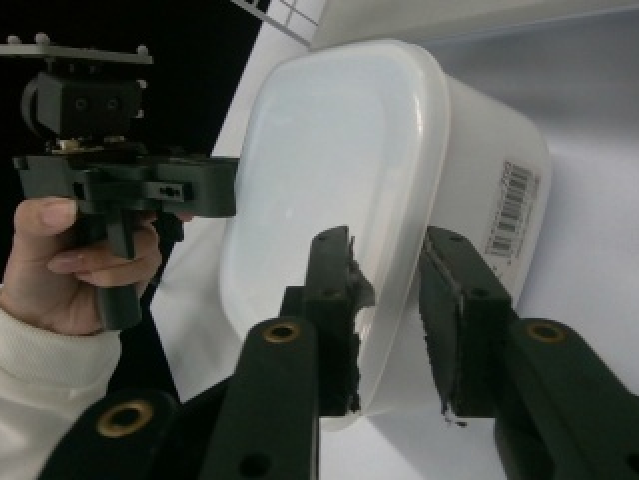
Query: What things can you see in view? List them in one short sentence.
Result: I can see a white lidded container with a barcode, a hand holding a dark green gripper device, part of a white wire rack, and my own gripper jaws.
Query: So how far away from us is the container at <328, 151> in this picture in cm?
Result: 14.9
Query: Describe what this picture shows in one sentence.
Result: My dark gripper jaws are in front of a white plastic tub with a lid on a white surface, while a person in a white sleeve holds another dark green device on the left.
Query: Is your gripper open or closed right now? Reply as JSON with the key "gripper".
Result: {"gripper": "open"}
